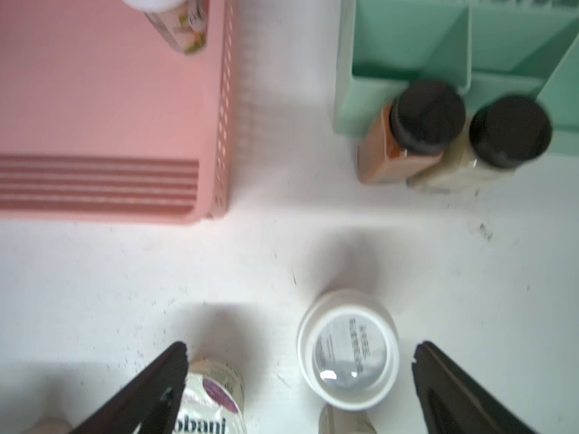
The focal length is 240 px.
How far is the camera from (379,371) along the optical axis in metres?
0.165

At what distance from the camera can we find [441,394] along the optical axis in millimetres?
72

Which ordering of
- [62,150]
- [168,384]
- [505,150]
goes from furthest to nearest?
[62,150] → [505,150] → [168,384]

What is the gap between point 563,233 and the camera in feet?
0.796

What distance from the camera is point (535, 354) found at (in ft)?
0.770

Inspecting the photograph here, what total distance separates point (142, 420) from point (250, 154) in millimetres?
215

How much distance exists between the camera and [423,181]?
8.63 inches

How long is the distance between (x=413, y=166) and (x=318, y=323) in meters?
0.128

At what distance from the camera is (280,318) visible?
243mm

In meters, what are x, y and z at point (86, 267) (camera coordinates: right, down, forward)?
(-0.201, 0.046, 0.251)

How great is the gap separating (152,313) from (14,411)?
0.149 m

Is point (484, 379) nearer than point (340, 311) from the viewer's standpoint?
No

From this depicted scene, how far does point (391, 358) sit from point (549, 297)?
0.211 metres

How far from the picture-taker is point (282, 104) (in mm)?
259

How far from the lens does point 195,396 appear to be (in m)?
0.185

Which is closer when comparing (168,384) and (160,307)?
(168,384)

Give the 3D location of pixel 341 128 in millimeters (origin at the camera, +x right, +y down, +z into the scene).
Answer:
(53, -83, 242)

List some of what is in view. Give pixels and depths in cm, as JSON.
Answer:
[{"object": "table cup", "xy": [349, 350], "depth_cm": 16.9}, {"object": "Chobani cup", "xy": [211, 398], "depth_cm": 18.4}]
